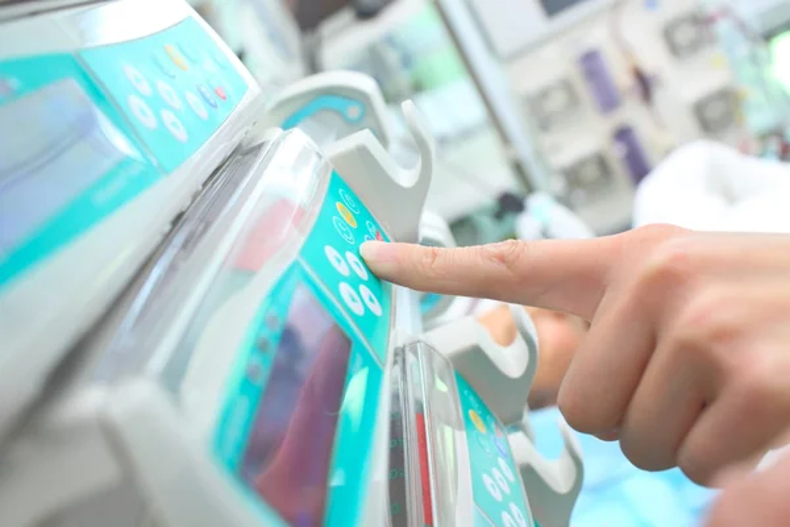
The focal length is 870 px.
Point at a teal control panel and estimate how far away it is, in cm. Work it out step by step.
Location: (311, 377)
Edge pixels: (285, 522), (345, 185)
Apparent size = √((345 − 285)² + (522 − 185)²) = 342 px
Real size ≈ 12.0 cm
Depth = focal length × real size ÷ apparent size = 870 × 12.0 ÷ 342 = 30.5 cm
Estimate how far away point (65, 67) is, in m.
0.314
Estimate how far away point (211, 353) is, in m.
0.270
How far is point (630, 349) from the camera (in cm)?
36.3
